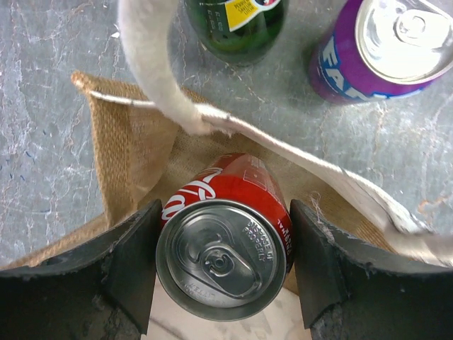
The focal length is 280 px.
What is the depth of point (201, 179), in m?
0.122
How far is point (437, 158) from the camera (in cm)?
24.8
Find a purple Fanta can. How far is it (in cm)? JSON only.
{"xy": [386, 49], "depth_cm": 13.5}
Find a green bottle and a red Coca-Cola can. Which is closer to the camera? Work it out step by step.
Green bottle: at (238, 30), depth ≈ 15.3 cm
Red Coca-Cola can: at (224, 255), depth ≈ 10.8 cm
Depths: 10.8 < 15.3
Closer to the camera: red Coca-Cola can
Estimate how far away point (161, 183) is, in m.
0.277
